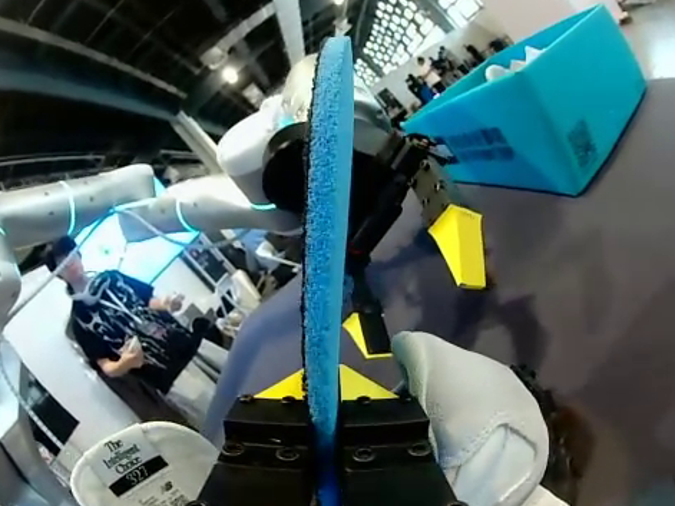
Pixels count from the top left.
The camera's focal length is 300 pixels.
### Could you estimate how much farther point (x=492, y=23) is from the camera than point (x=258, y=242)?
A. 7.7 ft
B. 5.2 ft
C. 3.5 ft
D. 2.4 ft
C

### Can you tell me which is farther away, point (x=184, y=73) or point (x=390, y=400)?
A. point (x=184, y=73)
B. point (x=390, y=400)
A

### For the log: distance between point (x=456, y=409) and point (x=258, y=242)?
A. 45.8 ft
B. 21.5 ft
C. 4.7 ft
D. 10.1 ft
D

### Which is more close to camera, point (x=456, y=409) or point (x=142, y=78)?
A. point (x=142, y=78)
B. point (x=456, y=409)
B

### Distance from camera to point (x=181, y=142): does it exceed 8 ft?
A. No
B. Yes
B

